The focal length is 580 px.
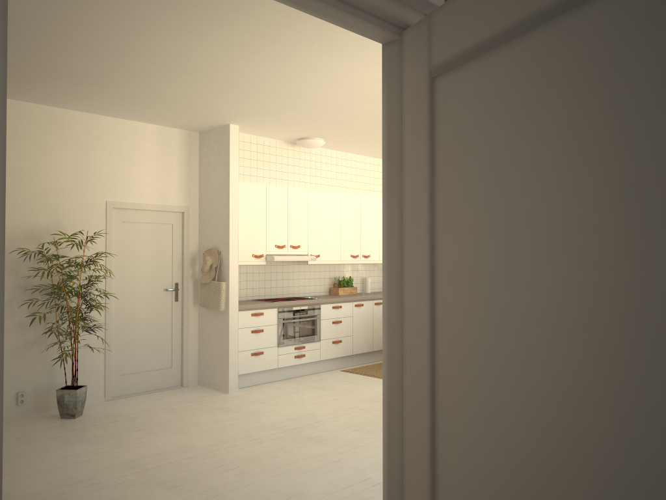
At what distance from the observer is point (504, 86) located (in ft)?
3.29

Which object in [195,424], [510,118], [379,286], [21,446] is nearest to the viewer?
[510,118]

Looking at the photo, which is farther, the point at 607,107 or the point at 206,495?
the point at 206,495

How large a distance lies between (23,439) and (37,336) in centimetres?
107

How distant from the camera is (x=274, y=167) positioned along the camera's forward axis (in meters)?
7.03

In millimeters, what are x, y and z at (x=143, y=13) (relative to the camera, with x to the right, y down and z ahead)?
(-1123, -1372, 3417)

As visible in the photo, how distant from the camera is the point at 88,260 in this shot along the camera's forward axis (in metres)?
5.25

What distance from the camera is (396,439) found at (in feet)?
4.37

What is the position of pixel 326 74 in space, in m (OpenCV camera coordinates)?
(-0.05, -1.35, 4.55)

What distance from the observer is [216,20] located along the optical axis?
11.5ft

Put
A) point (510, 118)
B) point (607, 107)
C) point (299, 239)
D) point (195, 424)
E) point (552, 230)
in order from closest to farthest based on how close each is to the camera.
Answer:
point (607, 107)
point (552, 230)
point (510, 118)
point (195, 424)
point (299, 239)

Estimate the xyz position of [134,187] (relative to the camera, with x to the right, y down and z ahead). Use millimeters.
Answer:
(-2095, -619, 6101)

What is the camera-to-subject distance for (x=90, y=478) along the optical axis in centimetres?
380

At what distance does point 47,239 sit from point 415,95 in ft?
16.8

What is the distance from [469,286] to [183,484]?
323 centimetres

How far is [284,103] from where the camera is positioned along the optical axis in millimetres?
5394

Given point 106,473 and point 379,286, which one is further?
point 379,286

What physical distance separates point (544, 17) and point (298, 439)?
423 cm

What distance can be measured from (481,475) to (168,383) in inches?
229

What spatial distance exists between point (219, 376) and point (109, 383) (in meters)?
1.12

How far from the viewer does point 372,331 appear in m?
7.92

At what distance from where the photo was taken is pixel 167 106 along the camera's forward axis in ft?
18.1

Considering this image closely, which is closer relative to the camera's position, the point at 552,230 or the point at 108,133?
the point at 552,230
